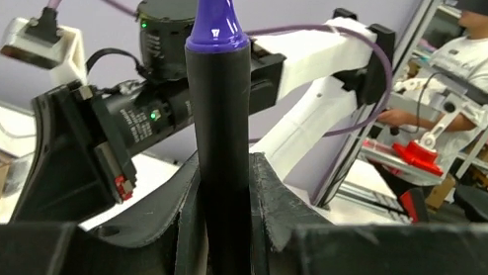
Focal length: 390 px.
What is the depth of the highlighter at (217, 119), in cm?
10.3
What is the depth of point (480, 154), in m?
4.013
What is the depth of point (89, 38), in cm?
73.9
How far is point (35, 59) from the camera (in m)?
0.284
